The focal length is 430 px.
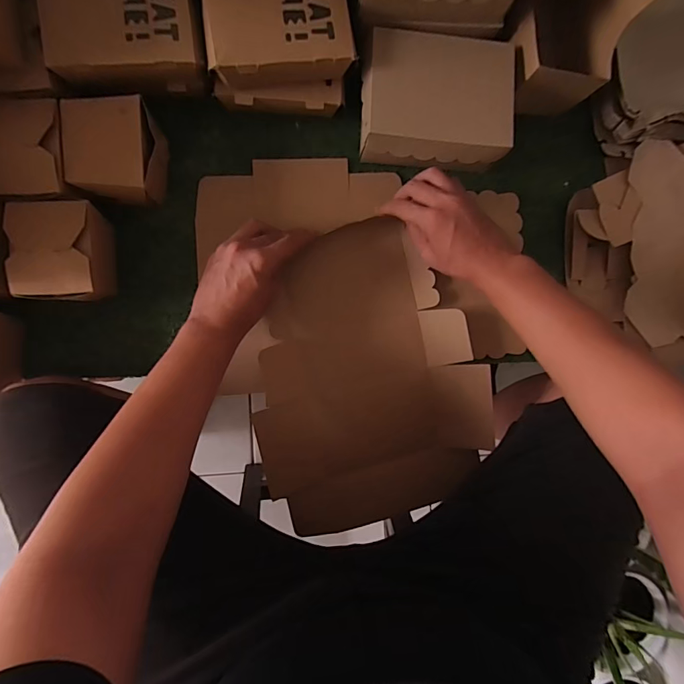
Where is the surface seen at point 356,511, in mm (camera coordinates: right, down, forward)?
(20, 238, 600)

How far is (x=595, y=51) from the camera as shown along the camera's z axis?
1.677 feet

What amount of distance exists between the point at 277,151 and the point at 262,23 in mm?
146

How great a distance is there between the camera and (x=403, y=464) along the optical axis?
600mm

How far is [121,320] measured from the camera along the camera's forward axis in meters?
0.53

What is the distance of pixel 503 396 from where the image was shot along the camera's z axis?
71.3 centimetres

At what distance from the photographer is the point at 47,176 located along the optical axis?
441 millimetres

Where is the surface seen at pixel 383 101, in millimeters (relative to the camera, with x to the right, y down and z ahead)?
(46, -267, 476)

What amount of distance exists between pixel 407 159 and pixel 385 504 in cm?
45.9

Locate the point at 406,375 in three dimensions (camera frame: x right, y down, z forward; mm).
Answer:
(86, 45, 573)

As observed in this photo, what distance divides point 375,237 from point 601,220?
11.88 inches

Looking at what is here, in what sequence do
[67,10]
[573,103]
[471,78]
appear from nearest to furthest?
[67,10] < [471,78] < [573,103]

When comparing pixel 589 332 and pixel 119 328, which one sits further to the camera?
pixel 119 328

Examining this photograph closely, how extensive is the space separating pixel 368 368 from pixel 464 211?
0.23 metres

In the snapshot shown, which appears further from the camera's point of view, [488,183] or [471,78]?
[488,183]

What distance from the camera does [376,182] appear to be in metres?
0.56

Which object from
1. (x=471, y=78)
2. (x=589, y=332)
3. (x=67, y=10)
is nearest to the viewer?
(x=589, y=332)

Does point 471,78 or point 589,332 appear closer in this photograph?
point 589,332

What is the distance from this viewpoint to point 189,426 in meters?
0.39

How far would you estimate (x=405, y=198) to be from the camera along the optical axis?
0.51 m

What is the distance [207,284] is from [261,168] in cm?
18.3

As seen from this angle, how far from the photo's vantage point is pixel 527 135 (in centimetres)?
58.3

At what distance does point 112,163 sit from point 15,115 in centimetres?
9.8
